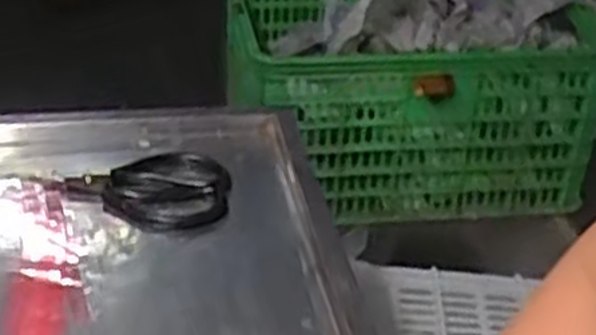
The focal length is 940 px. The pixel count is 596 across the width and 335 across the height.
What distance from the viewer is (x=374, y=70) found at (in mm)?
1440

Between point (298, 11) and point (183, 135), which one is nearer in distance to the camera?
point (183, 135)

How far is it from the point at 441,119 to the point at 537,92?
0.512 feet

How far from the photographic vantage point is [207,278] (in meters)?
0.696

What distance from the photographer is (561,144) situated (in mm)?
1553

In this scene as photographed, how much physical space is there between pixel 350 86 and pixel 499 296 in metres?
0.499

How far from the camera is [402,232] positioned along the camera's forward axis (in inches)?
65.48

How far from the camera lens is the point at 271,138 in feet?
2.833

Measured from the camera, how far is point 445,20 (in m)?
1.599

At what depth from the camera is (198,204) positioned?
755 millimetres

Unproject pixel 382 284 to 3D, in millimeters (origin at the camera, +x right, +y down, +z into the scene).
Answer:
(91, 127, 1032)

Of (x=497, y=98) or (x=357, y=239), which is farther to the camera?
(x=497, y=98)

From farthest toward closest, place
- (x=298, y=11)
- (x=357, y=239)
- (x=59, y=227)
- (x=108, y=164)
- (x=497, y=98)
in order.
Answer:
1. (x=298, y=11)
2. (x=497, y=98)
3. (x=357, y=239)
4. (x=108, y=164)
5. (x=59, y=227)

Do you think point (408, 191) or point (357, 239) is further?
point (408, 191)

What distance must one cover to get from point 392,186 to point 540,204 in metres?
0.273

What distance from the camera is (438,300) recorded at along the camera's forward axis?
3.388 ft

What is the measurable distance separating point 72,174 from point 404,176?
838 millimetres

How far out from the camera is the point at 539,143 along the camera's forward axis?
154.7cm

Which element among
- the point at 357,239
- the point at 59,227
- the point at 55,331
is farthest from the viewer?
the point at 357,239

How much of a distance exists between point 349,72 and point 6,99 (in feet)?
5.271

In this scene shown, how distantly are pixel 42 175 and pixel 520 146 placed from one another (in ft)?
3.120

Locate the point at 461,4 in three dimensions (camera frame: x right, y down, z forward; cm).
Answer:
(27.9, -27.9, 162.1)

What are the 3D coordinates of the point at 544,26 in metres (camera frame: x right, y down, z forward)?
(0.411, -0.237, 1.596)
